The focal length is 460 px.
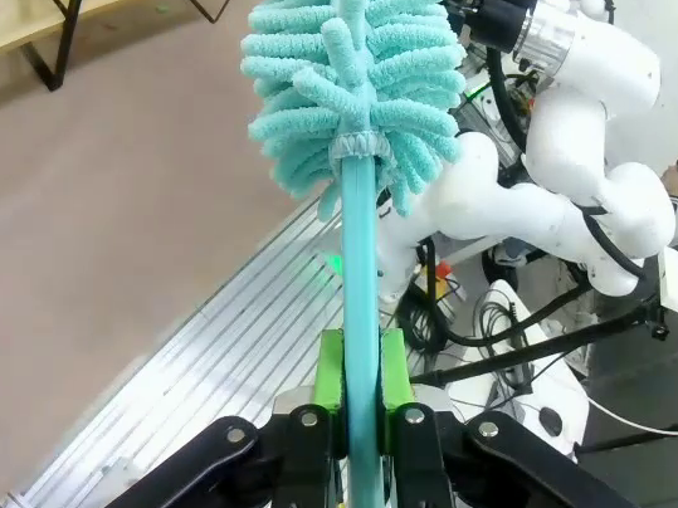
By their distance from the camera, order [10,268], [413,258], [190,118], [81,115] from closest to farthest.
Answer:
[10,268] → [81,115] → [190,118] → [413,258]

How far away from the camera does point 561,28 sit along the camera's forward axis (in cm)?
40.6

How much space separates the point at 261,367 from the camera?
2.767 feet

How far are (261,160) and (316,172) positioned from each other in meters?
0.729

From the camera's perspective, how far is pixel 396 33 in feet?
0.402

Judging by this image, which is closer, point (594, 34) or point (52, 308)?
point (594, 34)

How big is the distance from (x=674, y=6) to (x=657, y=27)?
0.210 meters

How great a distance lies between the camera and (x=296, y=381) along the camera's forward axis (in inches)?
34.60

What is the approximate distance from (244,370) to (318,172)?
29.36 inches

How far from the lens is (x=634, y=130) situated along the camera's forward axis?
2.800 metres

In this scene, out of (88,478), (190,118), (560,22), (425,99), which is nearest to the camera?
(425,99)

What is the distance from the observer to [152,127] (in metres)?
0.721

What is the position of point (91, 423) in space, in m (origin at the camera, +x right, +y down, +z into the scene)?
(-0.393, 0.269, 0.617)

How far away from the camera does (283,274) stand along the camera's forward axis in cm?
94.3

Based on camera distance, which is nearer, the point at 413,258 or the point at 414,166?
the point at 414,166

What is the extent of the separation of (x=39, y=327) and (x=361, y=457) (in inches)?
22.13

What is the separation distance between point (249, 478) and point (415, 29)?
12.9 cm

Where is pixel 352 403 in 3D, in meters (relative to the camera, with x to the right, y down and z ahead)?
(0.004, 0.042, 0.124)

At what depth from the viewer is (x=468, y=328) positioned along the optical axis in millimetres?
1142

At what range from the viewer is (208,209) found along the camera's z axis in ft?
2.415

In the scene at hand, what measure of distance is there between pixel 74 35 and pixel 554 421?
148.0 centimetres

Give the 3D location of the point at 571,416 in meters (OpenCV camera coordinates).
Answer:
(0.702, 0.501, 1.206)
